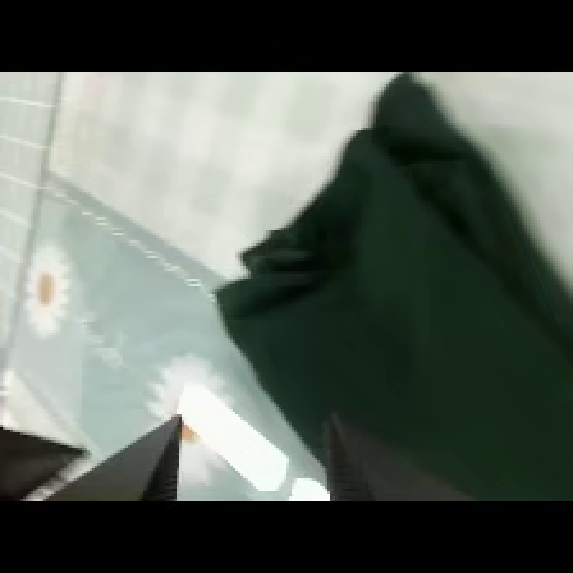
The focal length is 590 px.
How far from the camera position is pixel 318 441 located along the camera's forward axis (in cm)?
37.7

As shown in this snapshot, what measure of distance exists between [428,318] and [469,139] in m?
0.10

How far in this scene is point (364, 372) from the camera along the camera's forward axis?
362 mm

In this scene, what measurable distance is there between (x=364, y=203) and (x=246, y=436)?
8.39 inches

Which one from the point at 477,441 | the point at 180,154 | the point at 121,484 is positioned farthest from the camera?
the point at 180,154

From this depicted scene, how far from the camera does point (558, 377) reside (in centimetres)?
29.5

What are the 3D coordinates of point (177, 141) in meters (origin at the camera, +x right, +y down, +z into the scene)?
(-0.062, -0.155, 0.514)

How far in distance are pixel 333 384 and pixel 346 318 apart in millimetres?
43

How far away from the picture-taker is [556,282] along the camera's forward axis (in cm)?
29.3

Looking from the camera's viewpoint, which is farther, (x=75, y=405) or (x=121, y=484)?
(x=75, y=405)

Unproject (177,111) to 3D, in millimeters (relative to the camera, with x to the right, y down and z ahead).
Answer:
(-62, -181, 512)

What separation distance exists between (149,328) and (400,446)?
0.29m

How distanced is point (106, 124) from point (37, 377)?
13.77 inches

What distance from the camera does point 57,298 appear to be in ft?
2.34

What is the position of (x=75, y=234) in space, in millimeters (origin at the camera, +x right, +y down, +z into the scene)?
(-197, -96, 668)

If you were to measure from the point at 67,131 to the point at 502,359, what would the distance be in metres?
0.54

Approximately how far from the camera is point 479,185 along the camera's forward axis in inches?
12.50

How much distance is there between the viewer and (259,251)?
1.403ft

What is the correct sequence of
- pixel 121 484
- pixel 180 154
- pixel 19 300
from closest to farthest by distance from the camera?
1. pixel 121 484
2. pixel 180 154
3. pixel 19 300

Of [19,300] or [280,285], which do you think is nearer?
[280,285]

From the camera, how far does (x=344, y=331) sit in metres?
0.37

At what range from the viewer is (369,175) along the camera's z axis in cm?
35.6

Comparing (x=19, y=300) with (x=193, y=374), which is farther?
(x=19, y=300)
